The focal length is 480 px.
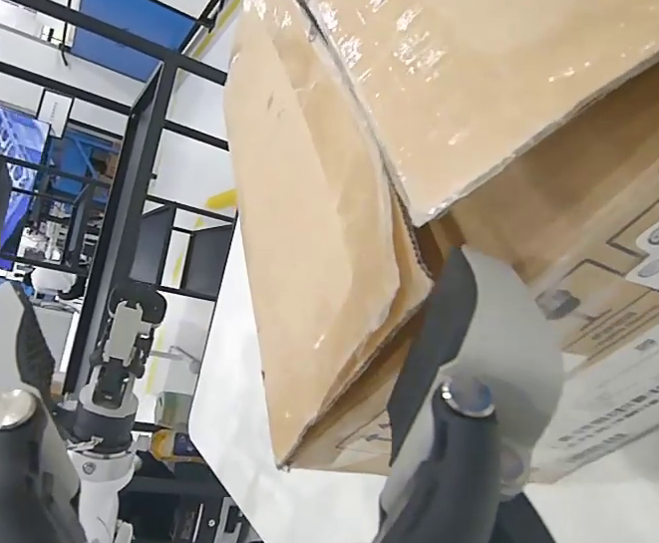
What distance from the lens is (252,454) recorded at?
21.59 inches

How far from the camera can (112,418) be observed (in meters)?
0.400

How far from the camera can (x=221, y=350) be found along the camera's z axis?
68.4 centimetres

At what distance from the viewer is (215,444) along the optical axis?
0.633 metres

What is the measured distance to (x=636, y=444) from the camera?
0.246 meters

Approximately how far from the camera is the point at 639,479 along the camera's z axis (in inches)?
9.52

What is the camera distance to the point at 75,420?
39.7cm
